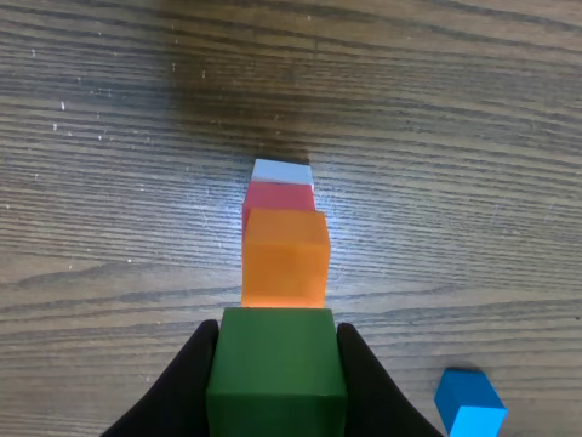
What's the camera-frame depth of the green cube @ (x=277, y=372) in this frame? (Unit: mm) 81
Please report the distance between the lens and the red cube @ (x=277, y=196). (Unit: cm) 15.5
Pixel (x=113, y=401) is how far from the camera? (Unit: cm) 24.4
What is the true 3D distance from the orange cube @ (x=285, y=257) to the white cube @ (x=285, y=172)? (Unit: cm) 5.9
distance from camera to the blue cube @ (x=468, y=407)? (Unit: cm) 21.6
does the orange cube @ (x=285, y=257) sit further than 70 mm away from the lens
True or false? True
